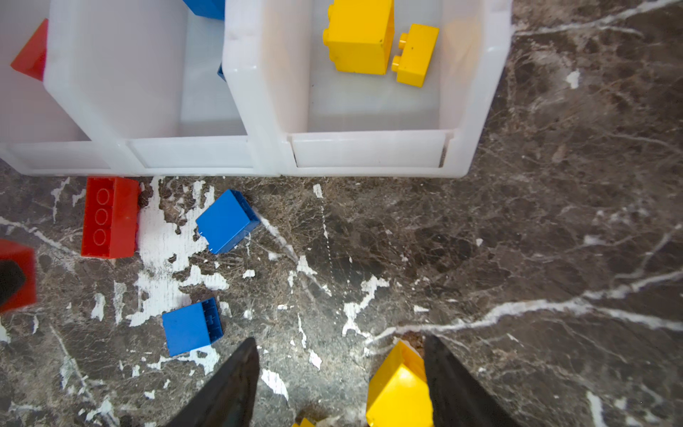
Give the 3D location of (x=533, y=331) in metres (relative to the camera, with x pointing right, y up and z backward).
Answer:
(0.127, -0.073, -0.158)

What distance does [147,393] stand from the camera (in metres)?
0.211

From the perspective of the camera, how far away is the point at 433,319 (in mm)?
170

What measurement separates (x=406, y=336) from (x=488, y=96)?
0.148 meters

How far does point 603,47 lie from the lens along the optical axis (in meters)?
0.158

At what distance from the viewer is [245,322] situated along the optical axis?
196 millimetres

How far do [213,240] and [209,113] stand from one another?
0.105 meters

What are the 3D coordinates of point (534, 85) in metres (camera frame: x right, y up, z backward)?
(0.134, 0.082, -0.165)

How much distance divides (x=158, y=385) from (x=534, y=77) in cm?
37.3

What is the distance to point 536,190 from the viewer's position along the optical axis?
16.1cm

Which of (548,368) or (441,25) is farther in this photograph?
(441,25)

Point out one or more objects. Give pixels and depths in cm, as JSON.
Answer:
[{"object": "yellow lego", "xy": [399, 392], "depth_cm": 14.2}]

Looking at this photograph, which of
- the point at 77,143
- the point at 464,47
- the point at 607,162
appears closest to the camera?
the point at 464,47

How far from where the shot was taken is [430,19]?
0.584ft

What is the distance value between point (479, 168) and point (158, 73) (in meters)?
0.257

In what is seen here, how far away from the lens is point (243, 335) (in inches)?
7.73

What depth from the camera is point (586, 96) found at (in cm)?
15.9

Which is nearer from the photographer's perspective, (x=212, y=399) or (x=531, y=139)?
(x=212, y=399)
